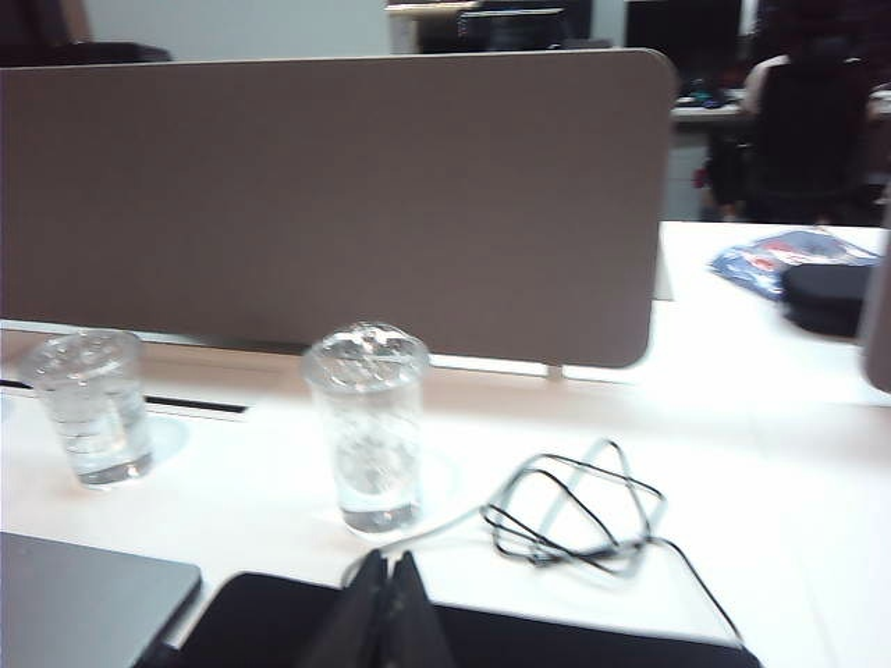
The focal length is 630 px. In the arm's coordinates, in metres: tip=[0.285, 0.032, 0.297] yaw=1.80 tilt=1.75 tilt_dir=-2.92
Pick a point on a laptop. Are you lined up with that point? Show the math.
Laptop: at (81, 606)
Spot straight below the gripper: below the image
Offset right in the image: about -0.248 m
Offset up in the image: about 0.251 m
Image right, in the arm's axes = (cos(yaw), sin(yaw)) = (cos(1.80), sin(1.80)) = (-0.227, 0.974)
Image up, in the arm's axes = (-sin(yaw), cos(yaw)) = (-0.974, -0.227)
Move = offset right * image right + offset up * image up = -0.248 * (-0.227, 0.974) + 0.251 * (-0.974, -0.227) = (-0.188, -0.299) m
Target = tip + move = (0.285, 0.032) + (-0.188, -0.299) = (0.097, -0.267) m
Length of the move = sqrt((-0.188)^2 + (-0.299)^2) = 0.353 m
Lined up (within 0.02 m)? 0.353 >= 0.02, so no
